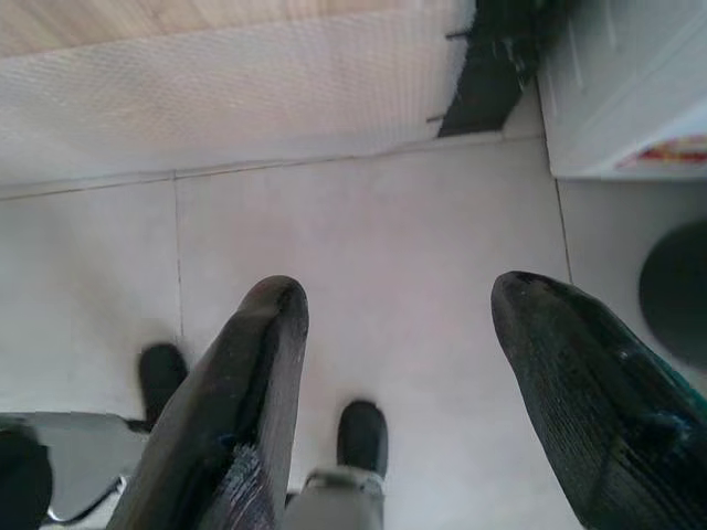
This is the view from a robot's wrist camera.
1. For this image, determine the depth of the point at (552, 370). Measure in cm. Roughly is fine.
7 cm.
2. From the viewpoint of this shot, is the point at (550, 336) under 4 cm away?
No.
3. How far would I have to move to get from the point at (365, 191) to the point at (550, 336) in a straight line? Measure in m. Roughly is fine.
0.60 m.
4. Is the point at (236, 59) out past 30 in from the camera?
No.
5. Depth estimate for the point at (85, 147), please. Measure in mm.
624 mm.
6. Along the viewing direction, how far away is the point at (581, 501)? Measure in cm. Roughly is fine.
7 cm.
